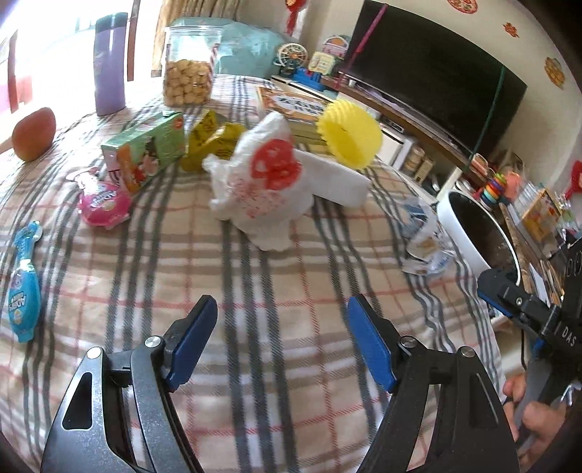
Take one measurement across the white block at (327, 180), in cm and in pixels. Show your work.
True size ~ 3.1 cm
Opposite edges: (321, 197), (335, 161)
Size in the image = sqrt((335 - 321)**2 + (197 - 161)**2) = 39 px
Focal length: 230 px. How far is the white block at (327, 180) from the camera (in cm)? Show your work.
Distance = focal length * true size / size in the image = 230 * 3.1 / 39 = 18.3 cm
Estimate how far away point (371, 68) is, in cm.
112.3
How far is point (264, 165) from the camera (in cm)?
13.2
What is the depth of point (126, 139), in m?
0.138
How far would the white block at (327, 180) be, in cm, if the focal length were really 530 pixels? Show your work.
Distance = focal length * true size / size in the image = 530 * 3.1 / 39 = 42.1 cm
